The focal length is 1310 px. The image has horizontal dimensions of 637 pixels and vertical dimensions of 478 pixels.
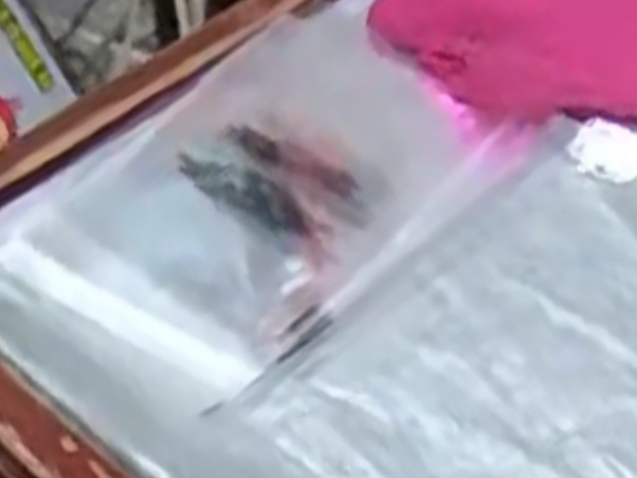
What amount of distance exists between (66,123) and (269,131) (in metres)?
0.08

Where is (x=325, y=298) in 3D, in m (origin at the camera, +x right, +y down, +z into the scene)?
(0.002, 0.021, 0.470)

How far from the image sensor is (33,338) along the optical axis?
1.562 feet

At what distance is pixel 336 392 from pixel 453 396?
0.130 ft

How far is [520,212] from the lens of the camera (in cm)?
49.7

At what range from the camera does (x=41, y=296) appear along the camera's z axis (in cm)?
48.1

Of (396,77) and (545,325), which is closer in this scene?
(545,325)

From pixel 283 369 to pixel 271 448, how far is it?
3.3 centimetres

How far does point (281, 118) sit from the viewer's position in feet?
1.79

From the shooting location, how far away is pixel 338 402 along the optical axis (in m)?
0.44

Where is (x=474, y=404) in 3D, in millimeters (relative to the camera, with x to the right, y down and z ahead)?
(52, 54, 431)

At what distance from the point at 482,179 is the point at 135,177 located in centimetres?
13.7

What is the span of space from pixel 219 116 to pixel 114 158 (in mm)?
48

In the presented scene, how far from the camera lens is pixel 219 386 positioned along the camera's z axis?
1.454 feet

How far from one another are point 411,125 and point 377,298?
0.10 metres

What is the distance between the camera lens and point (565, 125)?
1.714 feet

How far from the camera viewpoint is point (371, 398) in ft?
1.44

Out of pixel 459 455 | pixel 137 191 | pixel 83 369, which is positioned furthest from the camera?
pixel 137 191

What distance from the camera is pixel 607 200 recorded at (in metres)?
0.50

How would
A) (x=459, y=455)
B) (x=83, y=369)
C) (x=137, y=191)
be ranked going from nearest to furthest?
1. (x=459, y=455)
2. (x=83, y=369)
3. (x=137, y=191)

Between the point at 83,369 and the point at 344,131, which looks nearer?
the point at 83,369

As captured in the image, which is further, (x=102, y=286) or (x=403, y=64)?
(x=403, y=64)

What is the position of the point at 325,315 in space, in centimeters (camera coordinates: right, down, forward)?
(0.2, 2.7, 46.4)
